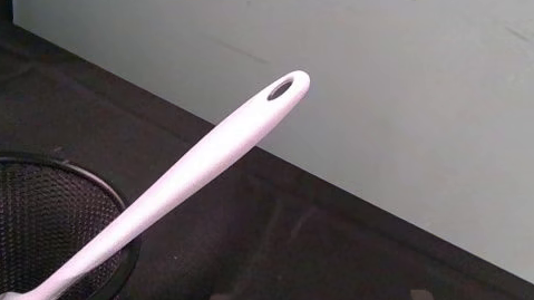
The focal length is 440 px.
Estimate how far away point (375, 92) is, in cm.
66.5
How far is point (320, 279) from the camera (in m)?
0.31
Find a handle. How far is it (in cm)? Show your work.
Position in the image: (227, 143)
Opposite edges: (160, 177), (181, 202)
Size in the image = √((181 - 160)² + (202 - 177)²) = 33 px
Physical size ≈ 1.1 cm
Distance = focal length · physical size / size in the image = 440 · 1.1 / 33 = 14.7 cm
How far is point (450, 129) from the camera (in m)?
0.65
